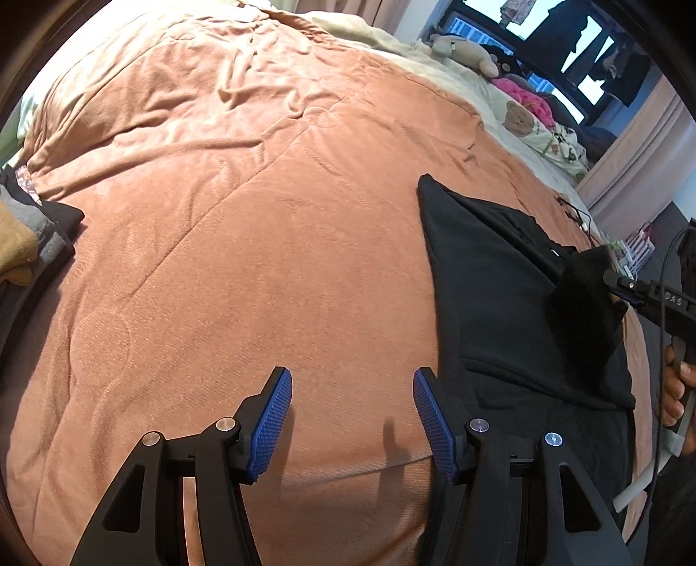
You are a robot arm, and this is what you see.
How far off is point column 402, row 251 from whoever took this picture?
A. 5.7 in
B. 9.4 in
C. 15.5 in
B

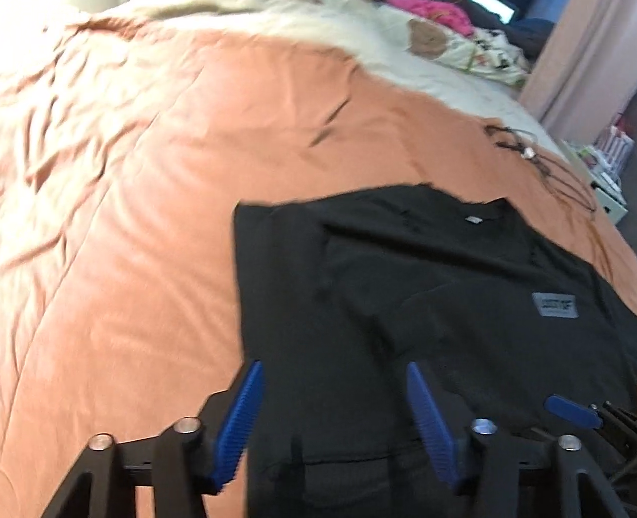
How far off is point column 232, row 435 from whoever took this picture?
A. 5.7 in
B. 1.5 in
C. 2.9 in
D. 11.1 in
C

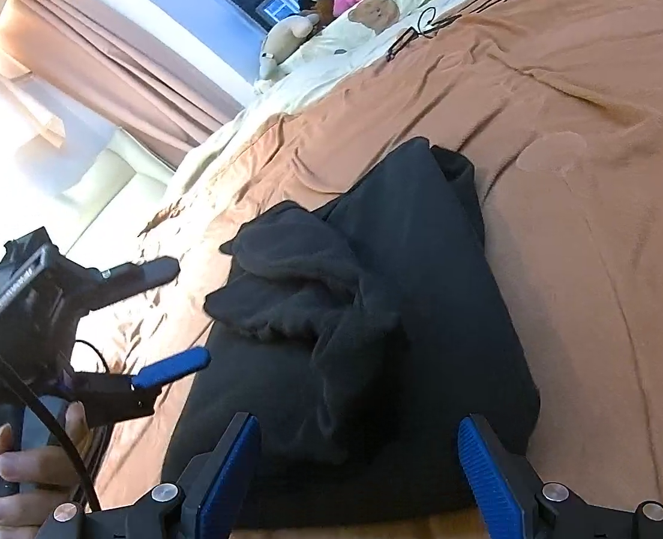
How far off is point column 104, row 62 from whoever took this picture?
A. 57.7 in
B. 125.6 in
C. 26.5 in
A

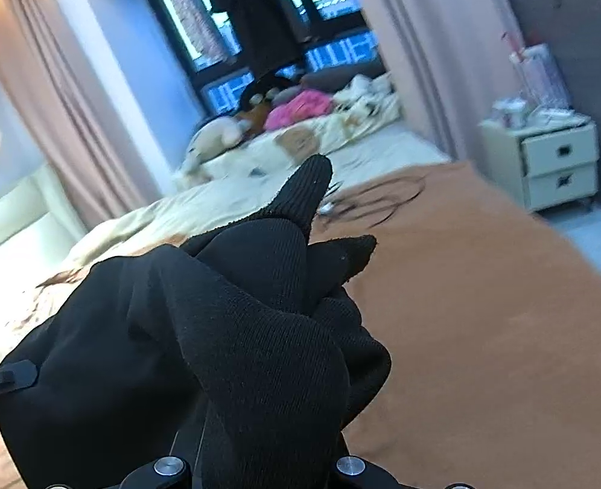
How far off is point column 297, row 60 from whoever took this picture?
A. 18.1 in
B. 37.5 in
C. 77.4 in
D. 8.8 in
C

